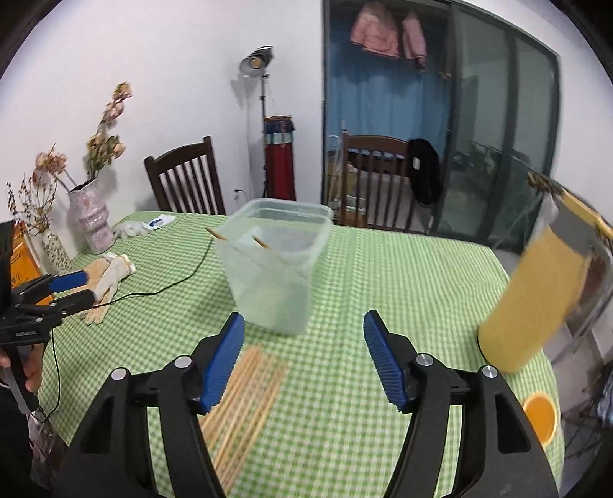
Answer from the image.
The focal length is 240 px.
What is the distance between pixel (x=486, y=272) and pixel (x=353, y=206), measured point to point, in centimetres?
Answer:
145.7 cm
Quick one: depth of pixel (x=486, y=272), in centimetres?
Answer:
48.9 cm
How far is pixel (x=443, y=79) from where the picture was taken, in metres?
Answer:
1.856 m
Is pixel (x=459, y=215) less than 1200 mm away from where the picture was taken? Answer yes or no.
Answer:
no
